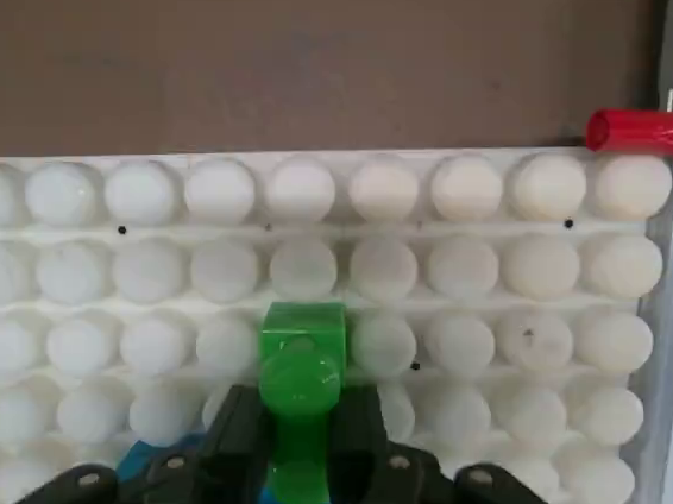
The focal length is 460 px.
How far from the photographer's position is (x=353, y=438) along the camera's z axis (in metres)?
0.114

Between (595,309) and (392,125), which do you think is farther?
(392,125)

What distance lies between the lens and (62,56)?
204 millimetres

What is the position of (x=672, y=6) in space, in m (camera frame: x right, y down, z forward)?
(0.130, -0.095, 0.181)

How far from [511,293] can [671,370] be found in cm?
7.8

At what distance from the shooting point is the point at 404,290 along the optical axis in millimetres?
180

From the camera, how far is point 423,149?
0.680 feet

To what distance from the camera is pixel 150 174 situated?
176mm

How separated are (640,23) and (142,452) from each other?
28.1 centimetres

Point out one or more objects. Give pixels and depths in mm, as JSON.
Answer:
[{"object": "white baseplate", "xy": [472, 272], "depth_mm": 179}, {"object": "small green block", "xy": [302, 372], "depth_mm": 130}]

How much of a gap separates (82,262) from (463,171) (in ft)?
0.506

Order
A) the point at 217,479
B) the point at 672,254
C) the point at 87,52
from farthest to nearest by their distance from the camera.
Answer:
the point at 87,52, the point at 672,254, the point at 217,479

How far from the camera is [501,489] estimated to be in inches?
3.58

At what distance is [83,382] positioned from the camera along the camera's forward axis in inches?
7.71

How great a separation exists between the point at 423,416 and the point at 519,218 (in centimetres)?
9.1

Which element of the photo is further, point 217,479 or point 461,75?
point 461,75

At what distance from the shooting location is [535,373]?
0.188m

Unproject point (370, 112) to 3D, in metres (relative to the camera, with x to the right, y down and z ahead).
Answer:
(0.015, -0.062, 0.205)
